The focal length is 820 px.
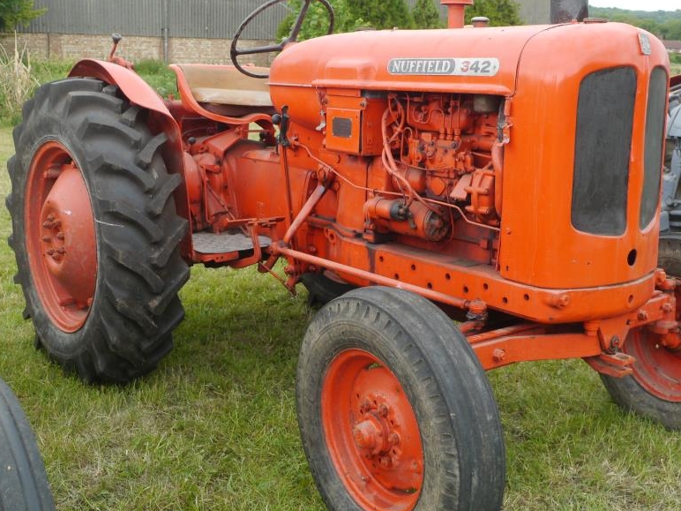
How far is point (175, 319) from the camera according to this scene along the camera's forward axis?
3678 mm

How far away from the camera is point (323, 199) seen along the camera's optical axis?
3738mm

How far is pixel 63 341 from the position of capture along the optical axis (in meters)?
3.89

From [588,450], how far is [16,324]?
3162mm

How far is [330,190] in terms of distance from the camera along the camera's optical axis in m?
3.68

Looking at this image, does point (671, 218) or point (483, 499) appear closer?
point (483, 499)

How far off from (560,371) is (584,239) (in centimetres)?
160

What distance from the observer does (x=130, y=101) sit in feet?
12.5

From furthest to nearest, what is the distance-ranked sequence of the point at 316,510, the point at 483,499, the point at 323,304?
the point at 323,304 > the point at 316,510 > the point at 483,499

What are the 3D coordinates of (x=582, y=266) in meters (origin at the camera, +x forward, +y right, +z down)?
(2.75, 0.82, 0.04)

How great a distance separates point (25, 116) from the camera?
4101 mm

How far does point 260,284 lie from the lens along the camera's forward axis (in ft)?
18.4

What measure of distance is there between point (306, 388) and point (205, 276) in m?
2.99

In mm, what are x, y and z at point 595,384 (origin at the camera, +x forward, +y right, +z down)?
(3996, 1256, 634)

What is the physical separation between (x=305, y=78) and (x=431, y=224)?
986 millimetres

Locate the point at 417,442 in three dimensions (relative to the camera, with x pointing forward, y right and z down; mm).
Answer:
(2633, 248, 598)

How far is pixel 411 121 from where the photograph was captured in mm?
3148

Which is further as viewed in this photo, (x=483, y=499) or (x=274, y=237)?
(x=274, y=237)

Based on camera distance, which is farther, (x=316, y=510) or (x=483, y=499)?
(x=316, y=510)

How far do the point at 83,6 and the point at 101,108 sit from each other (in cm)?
2725

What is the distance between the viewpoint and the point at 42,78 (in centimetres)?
1618

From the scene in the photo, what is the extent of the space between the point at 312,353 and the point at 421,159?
0.86 m

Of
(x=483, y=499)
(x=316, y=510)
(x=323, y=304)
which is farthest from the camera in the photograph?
(x=323, y=304)
